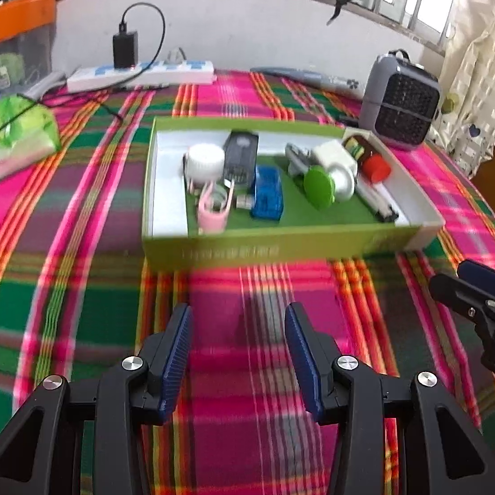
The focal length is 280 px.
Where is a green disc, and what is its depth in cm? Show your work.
Location: (318, 188)
Endpoints: (312, 166), (325, 208)
Size in pixels = √((325 - 312)² + (208 - 166)²) = 44 px
Real size ≈ 3.6 cm
Depth = focal length × real size / size in pixels = 280 × 3.6 / 44 = 22.9 cm
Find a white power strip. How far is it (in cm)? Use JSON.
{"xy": [141, 74], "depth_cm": 36.5}
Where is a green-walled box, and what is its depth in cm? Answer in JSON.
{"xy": [277, 245], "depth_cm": 16.3}
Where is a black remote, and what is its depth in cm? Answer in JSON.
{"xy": [241, 154], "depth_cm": 22.2}
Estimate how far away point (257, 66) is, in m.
0.583
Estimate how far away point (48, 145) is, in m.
0.222
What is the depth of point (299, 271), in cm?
18.2
